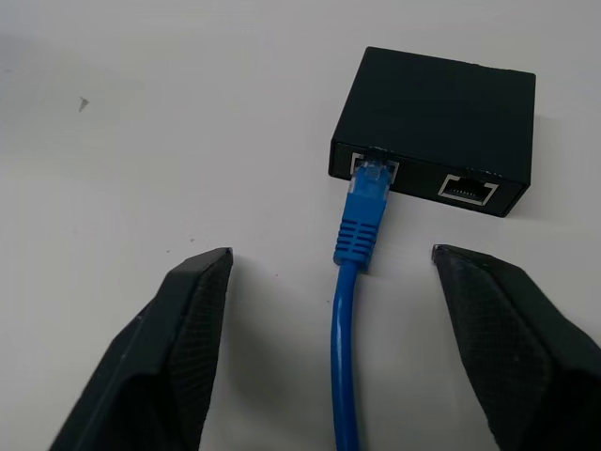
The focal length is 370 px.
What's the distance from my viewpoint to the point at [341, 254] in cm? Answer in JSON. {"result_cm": 10.2}
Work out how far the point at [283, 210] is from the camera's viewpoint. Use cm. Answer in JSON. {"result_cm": 12.1}
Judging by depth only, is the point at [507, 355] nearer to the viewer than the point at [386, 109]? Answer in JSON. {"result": true}
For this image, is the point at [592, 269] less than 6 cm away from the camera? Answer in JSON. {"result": false}
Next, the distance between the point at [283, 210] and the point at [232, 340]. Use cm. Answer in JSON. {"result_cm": 4.3}
